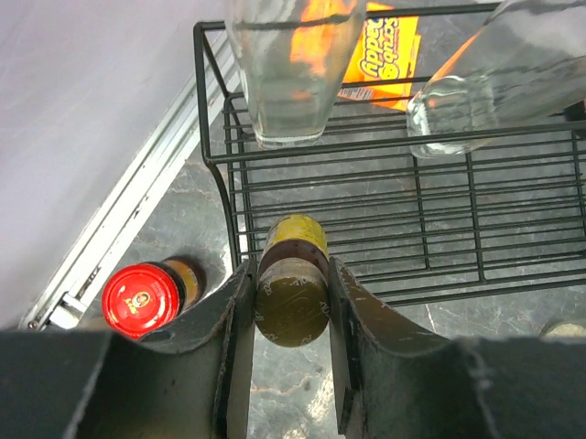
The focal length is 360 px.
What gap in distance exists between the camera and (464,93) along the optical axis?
0.23m

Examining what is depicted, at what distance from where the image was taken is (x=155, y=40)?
0.39m

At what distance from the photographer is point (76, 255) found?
48.4cm

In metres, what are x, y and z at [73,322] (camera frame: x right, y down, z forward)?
(-0.287, 0.130, 0.454)

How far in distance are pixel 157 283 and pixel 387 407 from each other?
0.29m

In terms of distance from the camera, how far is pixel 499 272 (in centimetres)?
46.3

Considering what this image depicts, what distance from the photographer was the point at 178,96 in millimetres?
495

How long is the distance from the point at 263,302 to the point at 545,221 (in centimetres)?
47.3

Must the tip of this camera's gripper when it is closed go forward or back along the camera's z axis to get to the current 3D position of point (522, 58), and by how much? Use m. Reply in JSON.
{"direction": "forward", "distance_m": 0.020}

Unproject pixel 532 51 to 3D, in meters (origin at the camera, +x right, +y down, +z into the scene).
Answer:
(0.107, -0.077, 0.162)

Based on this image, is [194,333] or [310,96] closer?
[194,333]

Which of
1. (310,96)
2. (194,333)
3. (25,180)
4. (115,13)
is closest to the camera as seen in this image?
(194,333)

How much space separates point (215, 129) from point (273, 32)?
335mm

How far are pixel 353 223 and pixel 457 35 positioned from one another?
0.941 feet

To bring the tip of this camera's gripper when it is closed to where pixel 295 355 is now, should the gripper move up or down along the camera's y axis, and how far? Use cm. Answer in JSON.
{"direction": "down", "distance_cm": 14.9}

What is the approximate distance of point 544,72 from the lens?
166mm

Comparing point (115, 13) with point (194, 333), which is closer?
point (194, 333)

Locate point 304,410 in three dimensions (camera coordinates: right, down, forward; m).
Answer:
(0.007, 0.237, 0.446)

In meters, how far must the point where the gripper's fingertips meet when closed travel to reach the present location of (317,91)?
0.09

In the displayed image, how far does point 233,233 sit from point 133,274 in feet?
0.37

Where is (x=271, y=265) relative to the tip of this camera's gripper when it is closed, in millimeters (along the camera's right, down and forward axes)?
(-9, -1, -4)

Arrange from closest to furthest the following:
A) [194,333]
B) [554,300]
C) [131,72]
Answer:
[194,333]
[131,72]
[554,300]

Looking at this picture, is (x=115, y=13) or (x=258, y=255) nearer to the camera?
(x=115, y=13)

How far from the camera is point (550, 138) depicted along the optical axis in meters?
0.47

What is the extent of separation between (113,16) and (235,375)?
0.35 meters

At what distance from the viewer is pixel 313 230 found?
177mm

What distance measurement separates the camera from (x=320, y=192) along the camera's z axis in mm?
455
